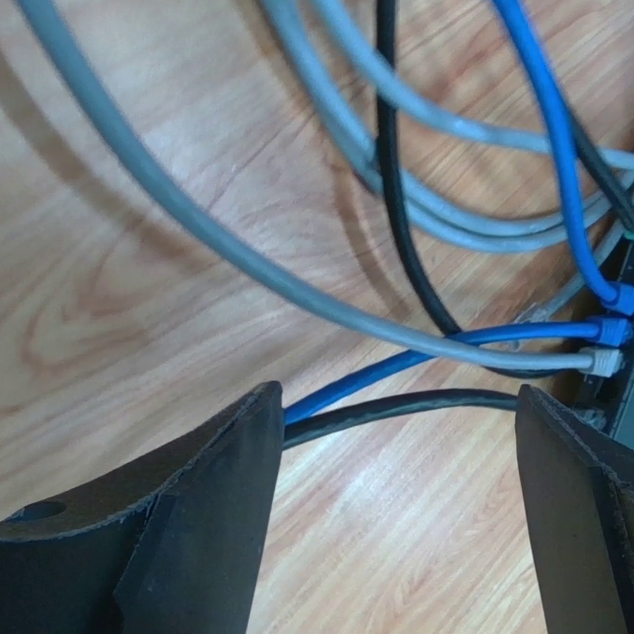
Q: How far must the jaws travel forward to reach the level of the plugs seen at x=612, y=332? Give it in millimetres. Return JSON.
A: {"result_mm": 90}
Q: teleop check: sideways distance from claw to the plugs seen at x=612, y=332? Give it in millimetres. Return JSON. Positive means right.
A: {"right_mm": 93}
